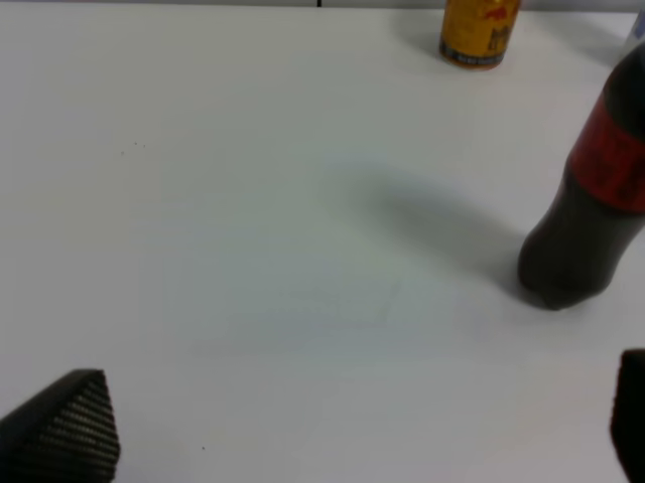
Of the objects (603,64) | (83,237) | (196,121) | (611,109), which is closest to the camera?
(611,109)

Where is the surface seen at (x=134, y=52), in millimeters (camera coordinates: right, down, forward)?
(-183, -181, 605)

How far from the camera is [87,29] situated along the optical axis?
2.061 ft

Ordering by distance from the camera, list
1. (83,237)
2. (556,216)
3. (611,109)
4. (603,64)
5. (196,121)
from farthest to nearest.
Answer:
(603,64), (196,121), (83,237), (556,216), (611,109)

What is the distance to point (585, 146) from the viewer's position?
0.338 meters

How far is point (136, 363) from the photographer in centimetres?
38.7

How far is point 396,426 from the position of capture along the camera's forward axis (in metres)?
0.365

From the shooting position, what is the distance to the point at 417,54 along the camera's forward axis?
2.024ft

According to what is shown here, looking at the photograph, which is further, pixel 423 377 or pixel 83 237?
pixel 83 237

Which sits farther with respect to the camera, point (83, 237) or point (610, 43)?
point (610, 43)

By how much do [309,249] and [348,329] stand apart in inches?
2.91

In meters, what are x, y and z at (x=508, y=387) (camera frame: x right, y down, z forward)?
(0.116, 0.093, 0.383)

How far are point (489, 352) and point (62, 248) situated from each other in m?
0.306

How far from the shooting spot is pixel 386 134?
1.762 ft

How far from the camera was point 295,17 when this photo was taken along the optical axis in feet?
2.151

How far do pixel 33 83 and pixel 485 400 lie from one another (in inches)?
18.82

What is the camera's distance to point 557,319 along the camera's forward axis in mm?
417

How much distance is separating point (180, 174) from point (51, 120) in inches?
5.33

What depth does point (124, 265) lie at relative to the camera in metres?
0.437

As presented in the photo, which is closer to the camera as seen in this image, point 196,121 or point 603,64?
point 196,121

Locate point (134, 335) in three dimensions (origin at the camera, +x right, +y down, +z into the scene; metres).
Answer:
(-0.121, 0.064, 0.400)

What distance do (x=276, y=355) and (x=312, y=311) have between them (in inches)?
1.62

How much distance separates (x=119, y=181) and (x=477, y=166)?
0.292 m
